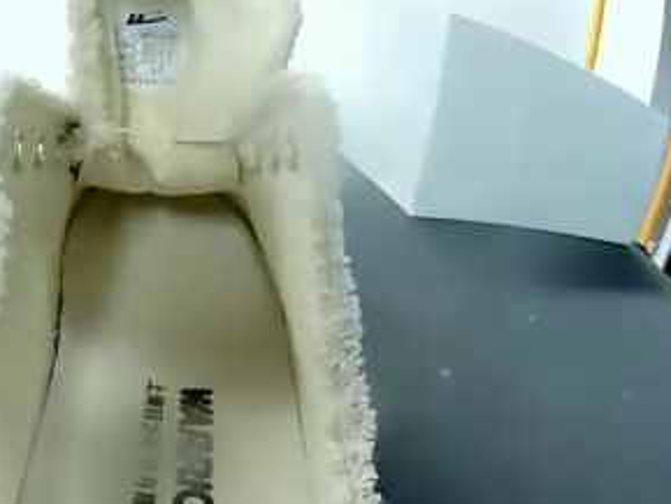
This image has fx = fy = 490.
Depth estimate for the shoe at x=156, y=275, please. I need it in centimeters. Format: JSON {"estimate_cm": 13.3}
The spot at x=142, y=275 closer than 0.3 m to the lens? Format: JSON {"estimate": true}
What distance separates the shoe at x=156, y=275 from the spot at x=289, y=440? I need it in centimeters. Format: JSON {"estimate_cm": 6.3}
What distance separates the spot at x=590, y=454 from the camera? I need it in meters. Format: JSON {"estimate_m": 0.173}
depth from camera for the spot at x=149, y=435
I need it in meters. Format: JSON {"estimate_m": 0.095}
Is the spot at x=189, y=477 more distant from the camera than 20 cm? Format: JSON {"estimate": false}
